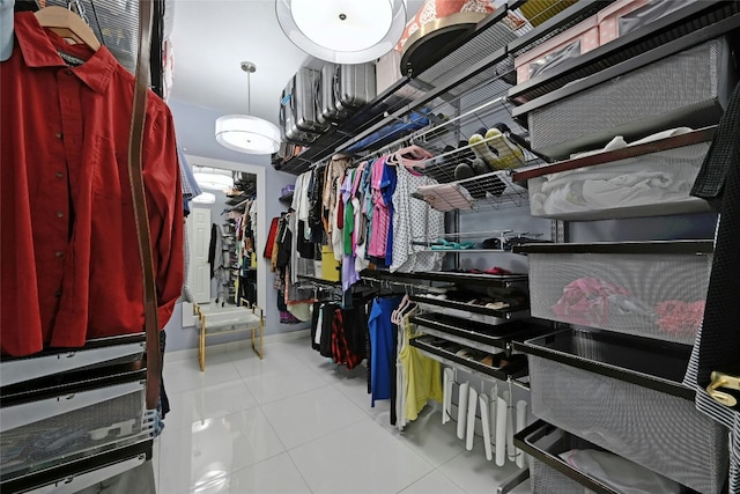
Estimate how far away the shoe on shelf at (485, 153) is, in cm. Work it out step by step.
Edges: (472, 134), (498, 169)
Physical size ≈ 20.3 cm
Size in the image = √((498 - 472)² + (169 - 134)²) = 44 px
Focal length ≈ 280 px
Depth = focal length · physical size / size in the image = 280 · 20.3 / 44 = 129.2 cm
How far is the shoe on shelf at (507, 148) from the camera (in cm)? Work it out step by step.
Edges: (492, 127), (518, 167)
Physical size ≈ 21.2 cm
Size in the image = √((518 - 492)² + (167 - 127)²) = 48 px
Depth = focal length · physical size / size in the image = 280 · 21.2 / 48 = 123.7 cm
